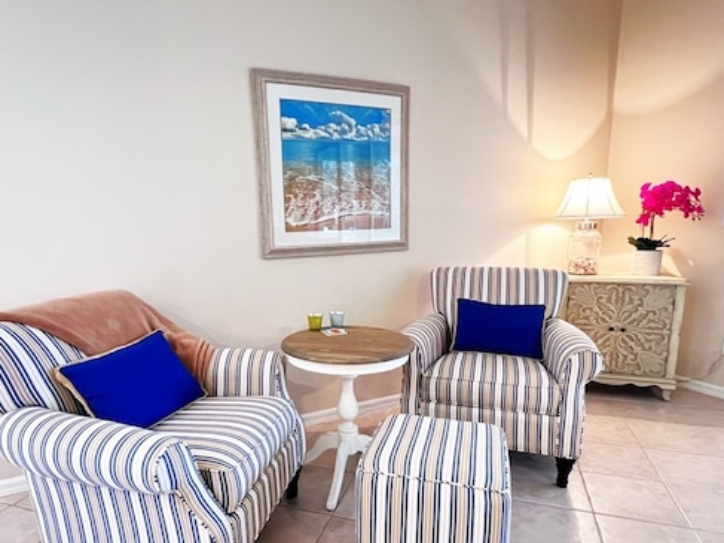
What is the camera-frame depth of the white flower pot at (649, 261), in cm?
298.5
